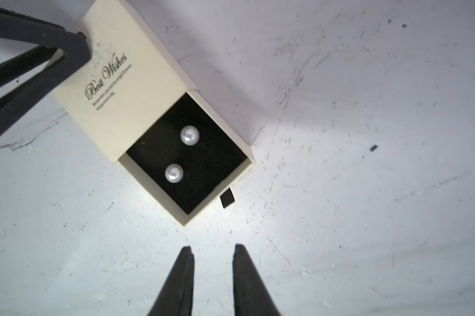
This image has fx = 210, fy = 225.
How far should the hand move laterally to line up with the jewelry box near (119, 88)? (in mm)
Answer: left 65 millimetres
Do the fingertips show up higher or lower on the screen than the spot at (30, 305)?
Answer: higher
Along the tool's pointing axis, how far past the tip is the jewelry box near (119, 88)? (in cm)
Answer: 7.9 centimetres
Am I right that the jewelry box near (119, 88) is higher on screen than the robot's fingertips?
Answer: yes
